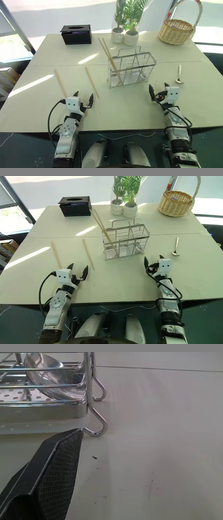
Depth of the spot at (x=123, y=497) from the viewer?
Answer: 4.3 inches
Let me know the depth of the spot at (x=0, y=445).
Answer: 5.6 inches
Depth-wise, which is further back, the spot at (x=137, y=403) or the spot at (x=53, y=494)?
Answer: the spot at (x=137, y=403)
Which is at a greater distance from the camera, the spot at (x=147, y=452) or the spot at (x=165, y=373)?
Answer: the spot at (x=165, y=373)
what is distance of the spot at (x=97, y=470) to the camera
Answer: 4.9 inches
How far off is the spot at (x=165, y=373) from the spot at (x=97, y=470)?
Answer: 6.9 inches
